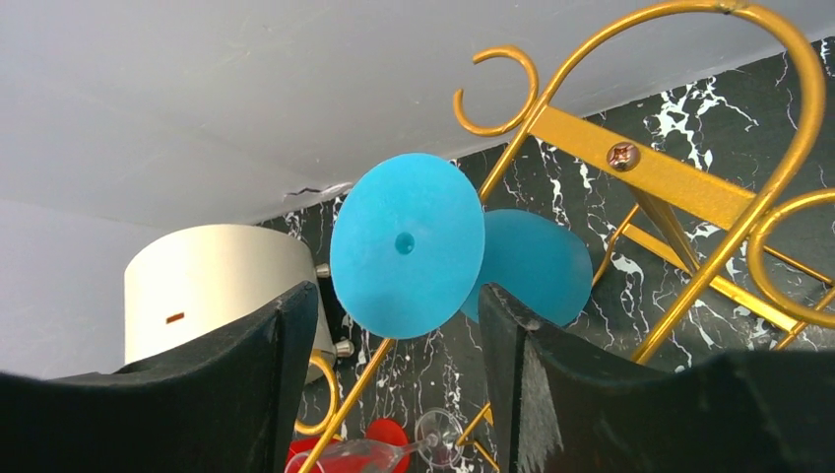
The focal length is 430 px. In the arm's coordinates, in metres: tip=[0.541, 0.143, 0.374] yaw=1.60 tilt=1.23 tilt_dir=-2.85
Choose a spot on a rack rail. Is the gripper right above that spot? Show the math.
Rack rail: pixel (679, 182)
Spot straight below the gripper: (422, 296)
Offset right in the picture ≈ 0.089 m
Offset up in the picture ≈ 0.023 m
Picture right, in the arm's axes = (cos(yaw), sin(yaw)) = (cos(1.60), sin(1.60)) = (-0.029, 1.000)
Picture up, in the arm's axes = (-sin(yaw), cos(yaw)) = (-1.000, -0.029)
Move = offset right × picture right + offset up × picture up = 0.089 × (-0.029, 1.000) + 0.023 × (-1.000, -0.029) = (-0.026, 0.088) m
Target = tip + move = (0.541, 0.143) + (-0.026, 0.088) = (0.515, 0.231) m
Distance to move = √((-0.026)² + 0.088²) = 0.092 m
Lined up (within 0.02 m)? 0.092 ≥ 0.02, so no
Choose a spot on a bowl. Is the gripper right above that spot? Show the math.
Bowl: pixel (537, 266)
Spot straight below the gripper: (422, 296)
Offset right in the picture ≈ 0.015 m
Offset up in the picture ≈ 0.023 m
Picture right, in the arm's axes = (cos(yaw), sin(yaw)) = (cos(1.60), sin(1.60)) = (-0.029, 1.000)
Picture up, in the arm's axes = (-sin(yaw), cos(yaw)) = (-1.000, -0.029)
Move = offset right × picture right + offset up × picture up = 0.015 × (-0.029, 1.000) + 0.023 × (-1.000, -0.029) = (-0.023, 0.014) m
Target = tip + move = (0.541, 0.143) + (-0.023, 0.014) = (0.518, 0.157) m
Distance to move = √((-0.023)² + 0.014²) = 0.027 m
Lined up (within 0.02 m)? 0.027 ≥ 0.02, so no
